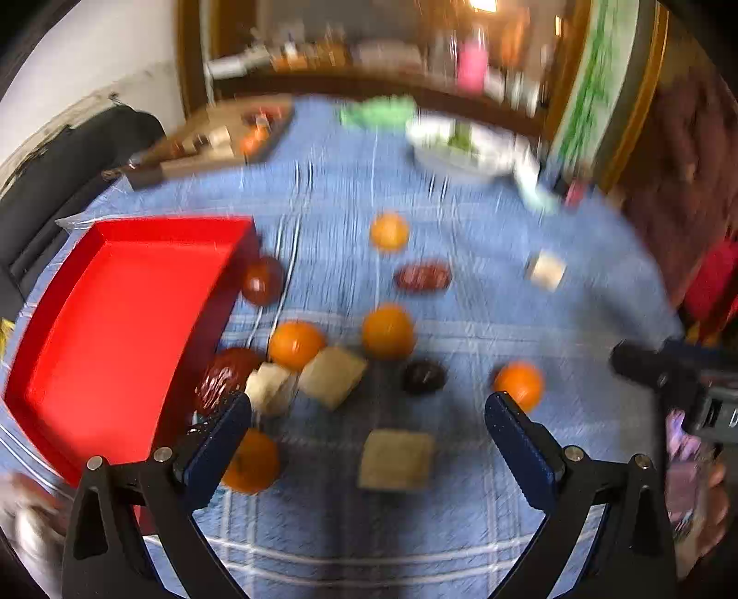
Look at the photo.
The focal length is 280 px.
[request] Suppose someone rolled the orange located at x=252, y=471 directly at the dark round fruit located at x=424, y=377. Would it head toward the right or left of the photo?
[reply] right
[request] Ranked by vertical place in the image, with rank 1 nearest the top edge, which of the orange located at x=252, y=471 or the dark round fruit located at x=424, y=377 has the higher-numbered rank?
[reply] the orange
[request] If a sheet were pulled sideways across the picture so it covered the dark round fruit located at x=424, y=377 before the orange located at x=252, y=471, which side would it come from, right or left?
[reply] right
